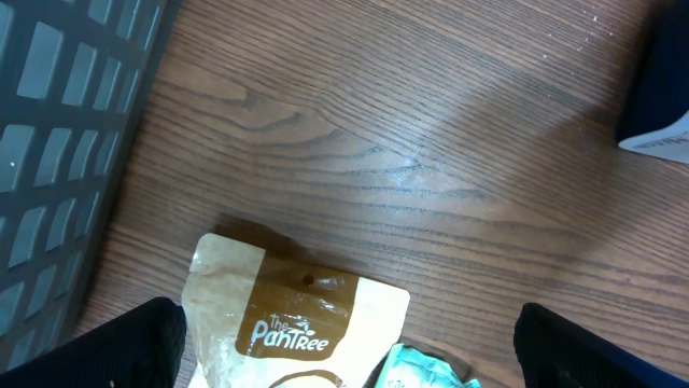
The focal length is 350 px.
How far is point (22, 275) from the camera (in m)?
0.154
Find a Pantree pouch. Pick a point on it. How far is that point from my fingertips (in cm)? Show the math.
Where the fingertips would meet: pixel (342, 318), depth ≈ 9.5 cm
Pantree pouch: pixel (295, 322), depth ≈ 22.8 cm
Ahead = object depth - fingertip depth = 22.8 - 9.5 = 13.3 cm
Right of the fingertips ≈ -3.2 cm
Down from the fingertips ≈ 5.0 cm
Total distance = √(ahead² + right² + down²) = √(13.3² + (-3.2)² + 5.0²) = 14.6 cm
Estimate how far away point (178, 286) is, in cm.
25.3
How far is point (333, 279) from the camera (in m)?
0.243
